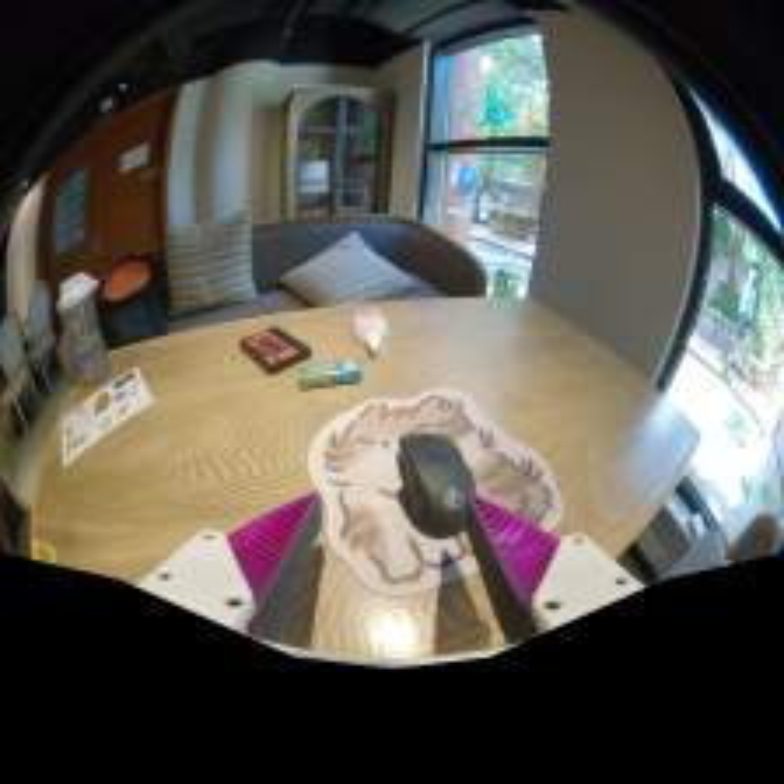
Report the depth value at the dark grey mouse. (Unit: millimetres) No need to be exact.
around 257 mm

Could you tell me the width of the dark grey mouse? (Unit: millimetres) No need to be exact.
around 64 mm

